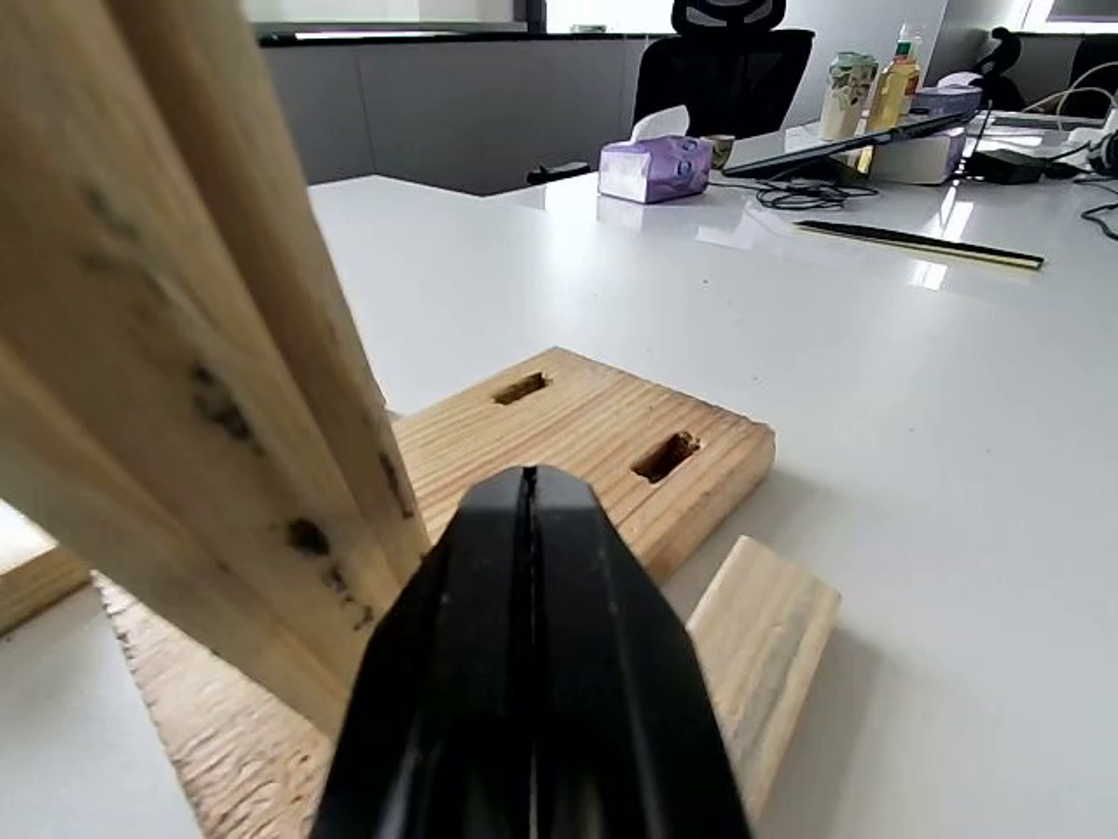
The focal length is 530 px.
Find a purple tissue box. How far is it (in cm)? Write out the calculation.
Position in the image: (666, 166)
Endpoints: (600, 170), (710, 170)
Size in the image = 710 − 600 = 110 px
Real size ≈ 14.9 cm
Depth = focal length × real size ÷ size in the image = 530 × 14.9 ÷ 110 = 71.8 cm
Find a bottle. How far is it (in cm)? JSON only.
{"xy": [898, 83], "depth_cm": 94.2}
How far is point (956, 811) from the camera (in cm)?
13.6
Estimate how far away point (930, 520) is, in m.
0.22
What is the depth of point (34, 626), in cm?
18.2
